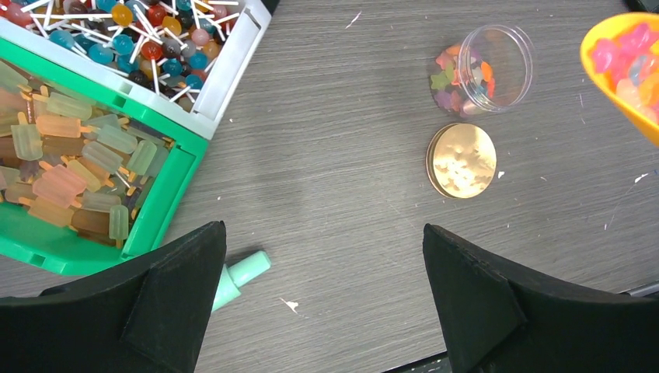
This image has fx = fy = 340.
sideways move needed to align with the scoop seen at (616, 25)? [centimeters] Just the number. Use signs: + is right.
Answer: 18.3
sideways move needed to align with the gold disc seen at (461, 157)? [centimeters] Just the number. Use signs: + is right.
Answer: 14.6
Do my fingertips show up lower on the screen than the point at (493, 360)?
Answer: no
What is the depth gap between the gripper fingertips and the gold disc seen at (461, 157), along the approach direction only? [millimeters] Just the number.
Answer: 179
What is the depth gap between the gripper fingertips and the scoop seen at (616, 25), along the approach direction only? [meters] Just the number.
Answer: 0.130
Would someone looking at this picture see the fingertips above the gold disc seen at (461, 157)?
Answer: no
